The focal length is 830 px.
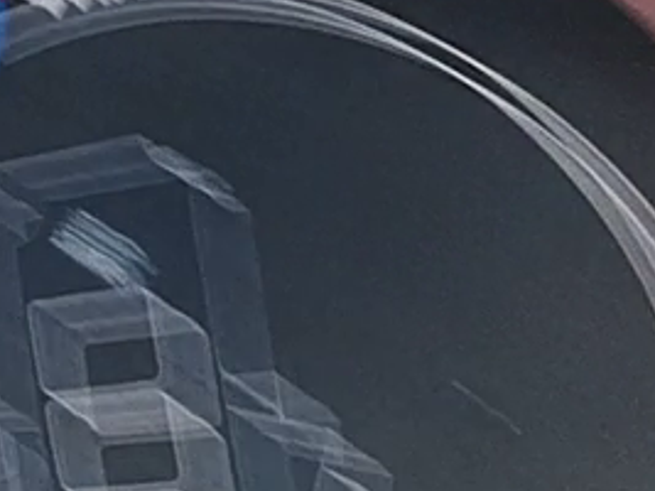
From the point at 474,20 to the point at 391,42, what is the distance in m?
0.029

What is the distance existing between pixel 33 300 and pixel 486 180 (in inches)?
6.26

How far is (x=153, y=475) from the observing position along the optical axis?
27.4 centimetres

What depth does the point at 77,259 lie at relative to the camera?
10.88 inches

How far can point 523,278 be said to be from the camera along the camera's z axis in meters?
0.261

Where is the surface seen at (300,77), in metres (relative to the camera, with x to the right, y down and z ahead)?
(-0.009, -0.055, 0.268)

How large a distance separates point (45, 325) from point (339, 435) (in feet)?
0.350

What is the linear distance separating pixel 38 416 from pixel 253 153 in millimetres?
120

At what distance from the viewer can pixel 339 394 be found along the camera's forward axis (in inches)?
10.51

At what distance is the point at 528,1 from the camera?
260mm

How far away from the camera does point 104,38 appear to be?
27.5 cm

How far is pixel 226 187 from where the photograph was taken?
0.271 metres

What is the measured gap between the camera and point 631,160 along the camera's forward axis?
257 mm

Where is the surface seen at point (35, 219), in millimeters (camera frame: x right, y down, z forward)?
(-101, -7, 278)

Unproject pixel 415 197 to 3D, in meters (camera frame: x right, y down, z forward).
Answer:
(0.028, -0.015, 0.264)

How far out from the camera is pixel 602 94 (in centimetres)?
25.8

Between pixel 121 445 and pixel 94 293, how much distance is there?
0.053 metres

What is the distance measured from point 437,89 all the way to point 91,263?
0.129 m
